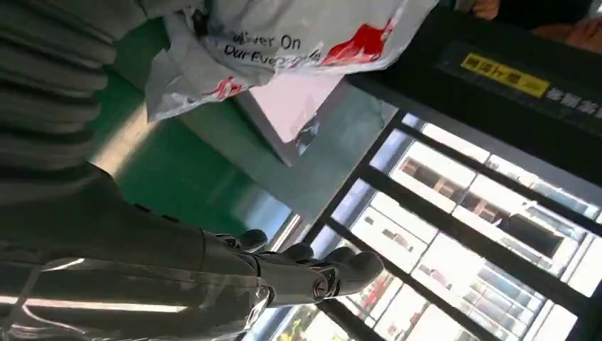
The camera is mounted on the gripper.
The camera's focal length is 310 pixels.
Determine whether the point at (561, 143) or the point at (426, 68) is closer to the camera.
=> The point at (561, 143)
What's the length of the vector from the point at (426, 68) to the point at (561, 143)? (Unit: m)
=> About 0.160 m
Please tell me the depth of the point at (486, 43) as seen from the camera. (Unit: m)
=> About 0.358 m
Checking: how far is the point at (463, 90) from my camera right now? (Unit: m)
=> About 0.348 m
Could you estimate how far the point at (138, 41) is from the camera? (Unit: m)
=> About 0.213 m
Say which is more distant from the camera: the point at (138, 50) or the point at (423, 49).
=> The point at (423, 49)
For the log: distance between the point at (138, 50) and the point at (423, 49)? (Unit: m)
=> About 0.315 m
